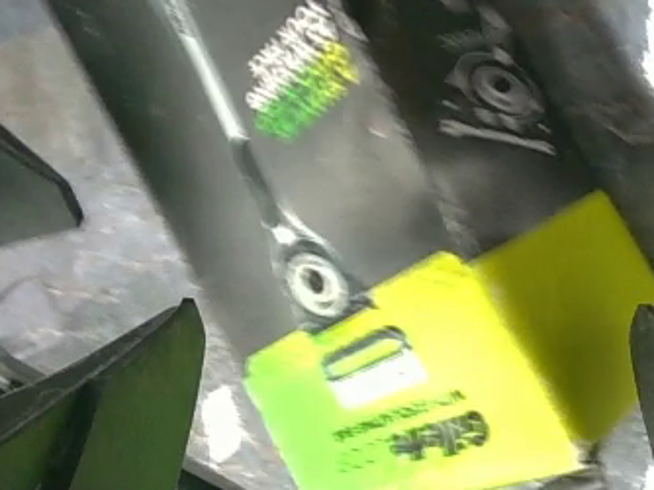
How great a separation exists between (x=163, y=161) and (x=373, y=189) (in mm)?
76

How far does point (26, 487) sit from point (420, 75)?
100mm

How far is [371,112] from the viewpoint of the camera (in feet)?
0.49

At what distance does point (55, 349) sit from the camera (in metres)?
0.46

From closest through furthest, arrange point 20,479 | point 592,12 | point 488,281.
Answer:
1. point 20,479
2. point 488,281
3. point 592,12

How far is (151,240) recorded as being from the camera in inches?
13.31

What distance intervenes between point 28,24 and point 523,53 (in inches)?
10.16

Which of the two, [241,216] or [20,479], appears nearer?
[20,479]

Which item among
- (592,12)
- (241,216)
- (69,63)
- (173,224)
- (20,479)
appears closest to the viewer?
(20,479)

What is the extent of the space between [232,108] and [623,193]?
94 millimetres

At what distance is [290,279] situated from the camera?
188 mm

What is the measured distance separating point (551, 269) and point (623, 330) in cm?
2.3

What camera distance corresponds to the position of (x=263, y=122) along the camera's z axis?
175mm

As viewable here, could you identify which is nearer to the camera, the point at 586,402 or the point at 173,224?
the point at 586,402

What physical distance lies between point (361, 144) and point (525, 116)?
0.04 m

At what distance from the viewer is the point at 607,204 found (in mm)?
169

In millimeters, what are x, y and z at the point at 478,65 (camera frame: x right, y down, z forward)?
(32, -38, 160)

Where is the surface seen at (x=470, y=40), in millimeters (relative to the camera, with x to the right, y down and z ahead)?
(31, -44, 161)

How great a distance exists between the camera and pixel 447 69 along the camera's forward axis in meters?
0.15

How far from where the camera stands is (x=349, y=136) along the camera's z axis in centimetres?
15.6

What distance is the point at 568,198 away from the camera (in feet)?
0.52

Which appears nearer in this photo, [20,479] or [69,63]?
[20,479]

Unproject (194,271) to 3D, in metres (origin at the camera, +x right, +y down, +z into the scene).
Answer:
(-0.036, 0.007, 0.217)
